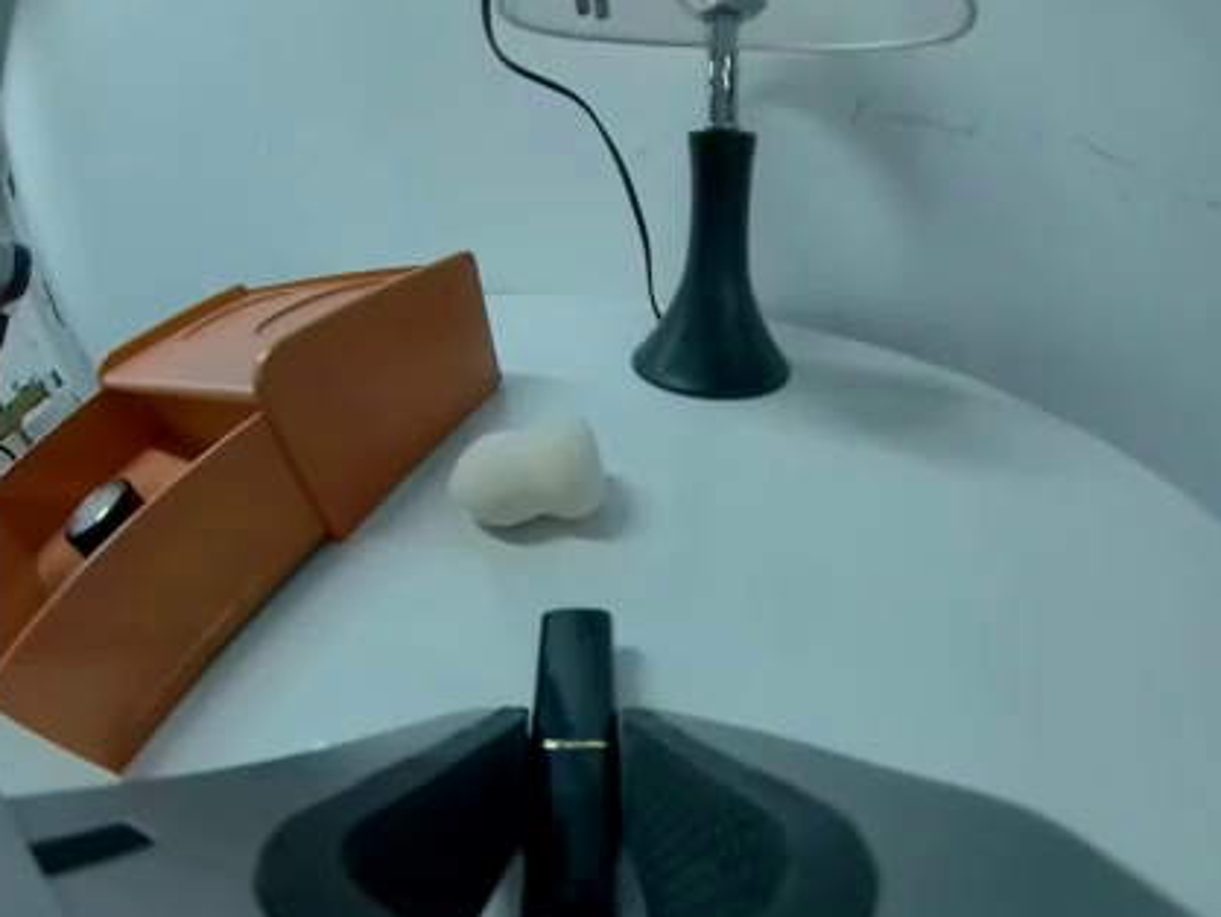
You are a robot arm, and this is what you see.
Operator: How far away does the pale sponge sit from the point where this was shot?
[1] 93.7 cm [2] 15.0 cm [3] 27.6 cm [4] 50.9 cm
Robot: 2
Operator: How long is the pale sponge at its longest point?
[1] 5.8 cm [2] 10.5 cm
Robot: 1
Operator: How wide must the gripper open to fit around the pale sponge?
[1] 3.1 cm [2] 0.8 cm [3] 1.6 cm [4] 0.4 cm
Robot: 1
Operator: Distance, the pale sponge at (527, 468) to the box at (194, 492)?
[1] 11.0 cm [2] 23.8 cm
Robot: 1
